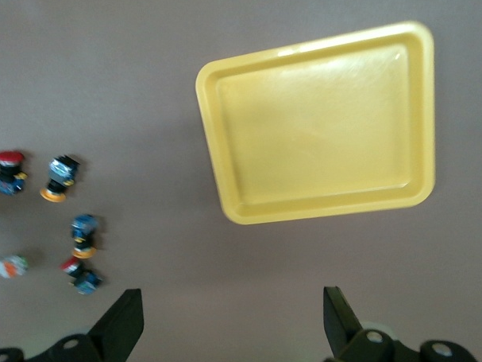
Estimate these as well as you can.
The yellow tray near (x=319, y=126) is at a depth of 48.0 cm.
Getting the TCP in line with the yellow tray takes 11.7 cm to the right and 10.8 cm up.
